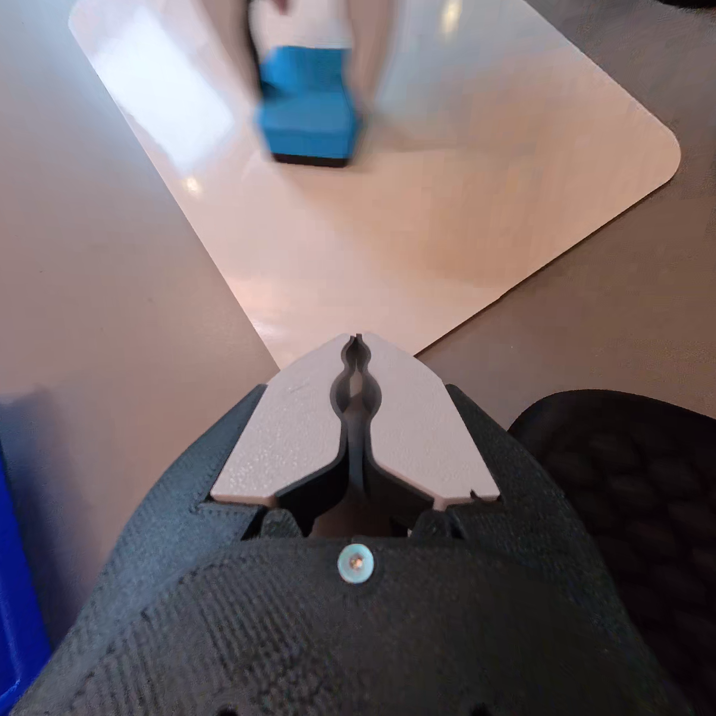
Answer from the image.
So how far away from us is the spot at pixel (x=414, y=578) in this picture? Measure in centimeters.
4.8 centimetres

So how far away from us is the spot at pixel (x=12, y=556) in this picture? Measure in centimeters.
13.1 centimetres

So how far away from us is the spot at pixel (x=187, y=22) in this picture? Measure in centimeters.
19.2 centimetres

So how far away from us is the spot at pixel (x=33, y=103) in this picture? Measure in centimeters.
19.1 centimetres

